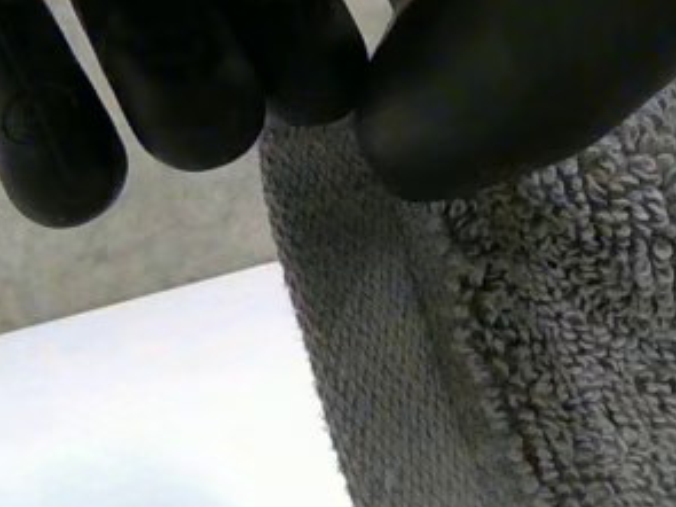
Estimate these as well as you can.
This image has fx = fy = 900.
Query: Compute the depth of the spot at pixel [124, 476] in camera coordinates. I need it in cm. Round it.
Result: The spot at pixel [124, 476] sits about 33 centimeters away.
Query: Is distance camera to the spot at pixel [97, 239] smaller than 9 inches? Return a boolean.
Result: False
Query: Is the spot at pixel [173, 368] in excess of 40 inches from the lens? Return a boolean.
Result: False
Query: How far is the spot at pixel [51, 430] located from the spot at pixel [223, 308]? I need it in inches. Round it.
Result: 5 inches or so.
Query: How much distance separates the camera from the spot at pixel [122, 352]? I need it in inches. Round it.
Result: 18 inches.
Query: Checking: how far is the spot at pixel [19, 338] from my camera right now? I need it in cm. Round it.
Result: About 49 centimeters.
